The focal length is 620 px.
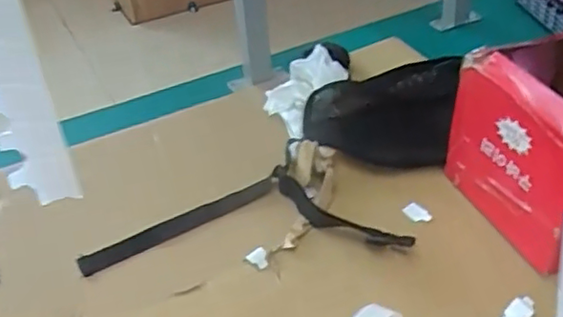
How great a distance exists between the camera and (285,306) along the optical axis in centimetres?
52.6

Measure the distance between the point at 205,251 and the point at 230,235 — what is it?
0.093 ft

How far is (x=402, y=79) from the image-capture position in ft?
2.383

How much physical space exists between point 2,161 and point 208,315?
298mm

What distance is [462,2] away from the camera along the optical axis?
2.781 feet

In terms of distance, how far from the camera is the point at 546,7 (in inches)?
32.20

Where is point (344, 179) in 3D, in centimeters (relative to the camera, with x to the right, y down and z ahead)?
(6.5, 2.1, 63.1)

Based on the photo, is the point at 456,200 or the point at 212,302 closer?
the point at 212,302

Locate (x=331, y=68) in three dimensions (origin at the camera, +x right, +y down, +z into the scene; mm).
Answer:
(59, -106, 719)

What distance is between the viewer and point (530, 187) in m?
0.507

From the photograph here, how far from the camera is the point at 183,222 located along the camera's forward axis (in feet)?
1.966

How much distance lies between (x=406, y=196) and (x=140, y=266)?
26.0 cm

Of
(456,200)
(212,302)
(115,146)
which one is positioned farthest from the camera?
(115,146)

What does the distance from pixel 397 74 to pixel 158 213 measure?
0.323 m

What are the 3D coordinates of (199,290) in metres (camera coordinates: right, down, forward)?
(-0.068, 0.111, 0.535)

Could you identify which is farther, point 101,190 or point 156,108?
point 156,108

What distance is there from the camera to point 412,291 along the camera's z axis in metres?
0.595

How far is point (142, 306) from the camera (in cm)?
52.5

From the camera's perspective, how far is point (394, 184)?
2.041 ft

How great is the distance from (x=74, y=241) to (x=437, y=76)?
0.435m

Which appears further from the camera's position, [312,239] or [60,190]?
[312,239]

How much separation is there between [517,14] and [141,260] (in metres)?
0.623

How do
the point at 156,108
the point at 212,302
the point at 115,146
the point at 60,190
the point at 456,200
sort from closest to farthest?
the point at 60,190
the point at 212,302
the point at 456,200
the point at 115,146
the point at 156,108
